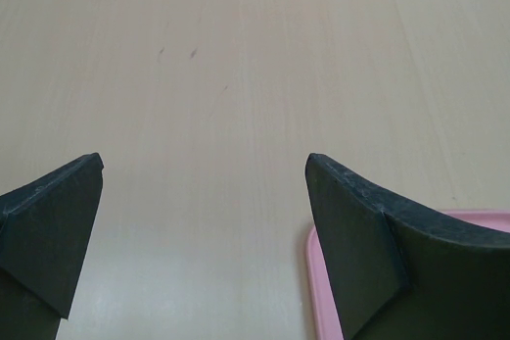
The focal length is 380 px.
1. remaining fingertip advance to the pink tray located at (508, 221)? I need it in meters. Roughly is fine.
~0.06 m
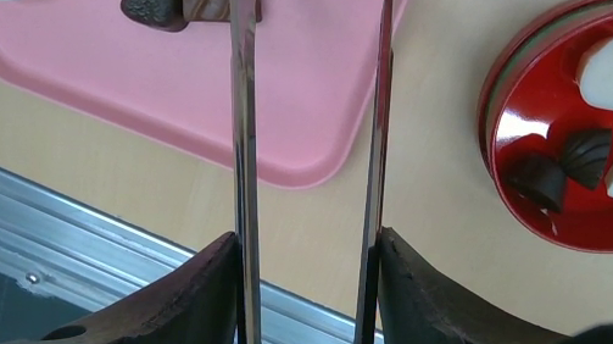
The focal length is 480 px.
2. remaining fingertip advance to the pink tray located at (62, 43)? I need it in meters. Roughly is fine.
~0.14 m
